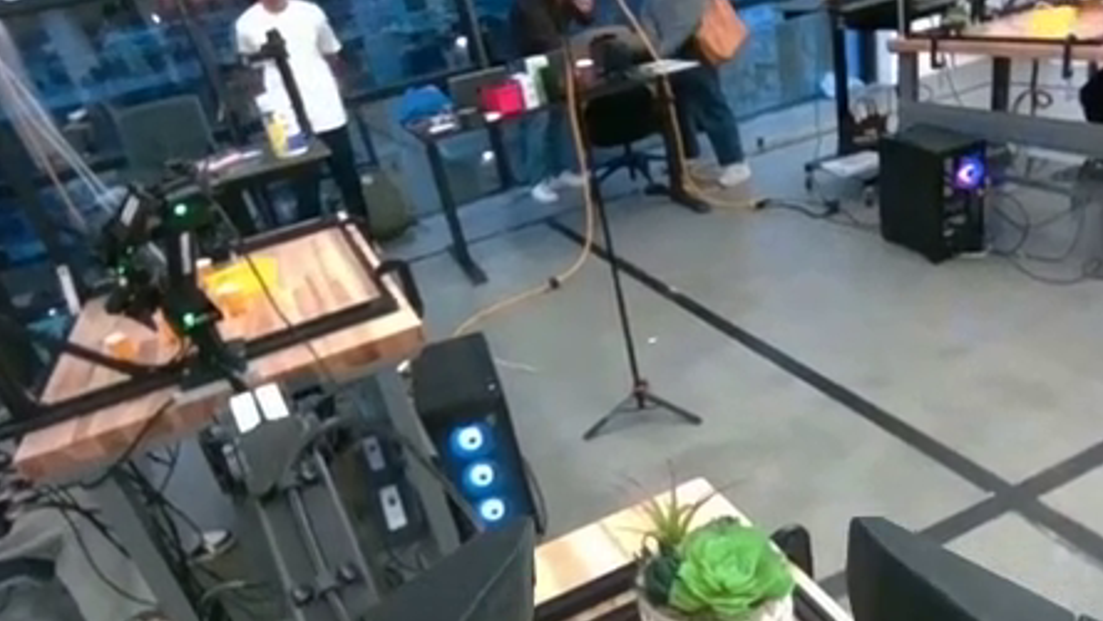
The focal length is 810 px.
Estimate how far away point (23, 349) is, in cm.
161.8
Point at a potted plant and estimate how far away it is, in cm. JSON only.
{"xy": [716, 580], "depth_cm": 65.1}
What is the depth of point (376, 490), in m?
2.252
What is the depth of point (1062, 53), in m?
2.947
